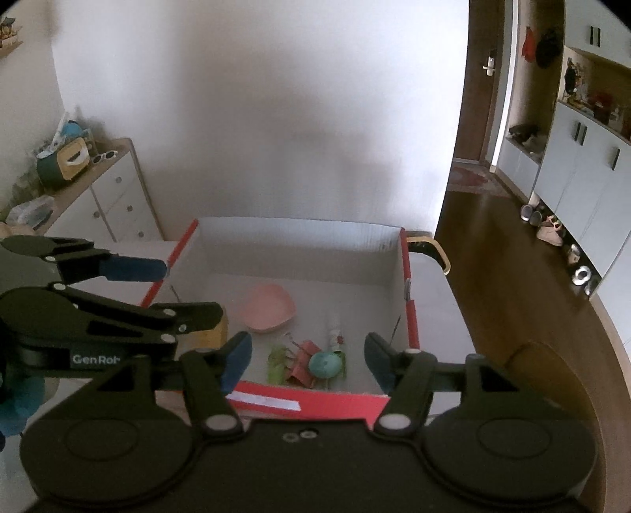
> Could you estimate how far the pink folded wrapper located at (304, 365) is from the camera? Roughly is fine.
Roughly 12 inches.
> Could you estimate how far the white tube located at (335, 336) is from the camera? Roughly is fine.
Roughly 14 inches.
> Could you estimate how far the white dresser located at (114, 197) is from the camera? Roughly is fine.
Roughly 36 inches.
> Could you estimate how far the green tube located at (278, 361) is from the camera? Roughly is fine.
Roughly 13 inches.
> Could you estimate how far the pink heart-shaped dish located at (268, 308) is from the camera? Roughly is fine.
Roughly 15 inches.
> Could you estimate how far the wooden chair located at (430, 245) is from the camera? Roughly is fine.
Roughly 48 inches.
